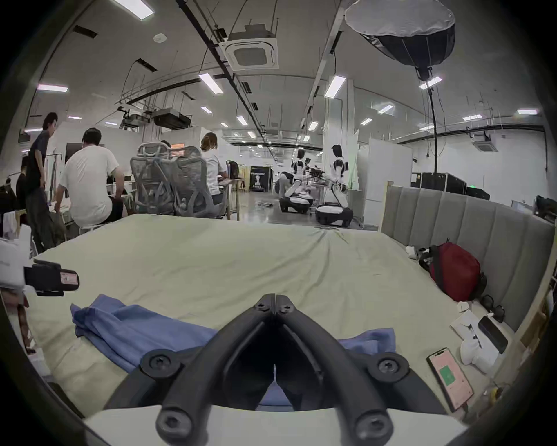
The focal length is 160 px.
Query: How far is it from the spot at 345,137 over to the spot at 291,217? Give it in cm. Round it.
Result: 404
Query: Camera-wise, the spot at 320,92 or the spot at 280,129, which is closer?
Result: spot at 320,92
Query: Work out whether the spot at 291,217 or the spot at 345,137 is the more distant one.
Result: spot at 345,137
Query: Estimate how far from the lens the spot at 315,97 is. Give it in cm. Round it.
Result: 536
